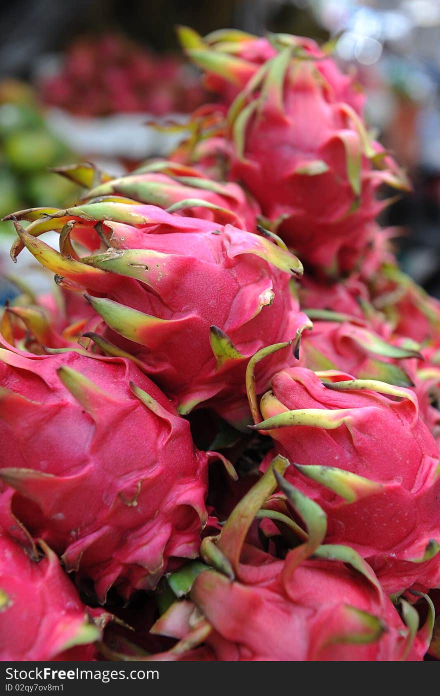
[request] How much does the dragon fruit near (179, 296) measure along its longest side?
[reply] At full length, the dragon fruit near (179, 296) measures close to 5.3 in.
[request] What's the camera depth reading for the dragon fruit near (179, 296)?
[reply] The dragon fruit near (179, 296) lies at roughly 16.3 in from the camera.
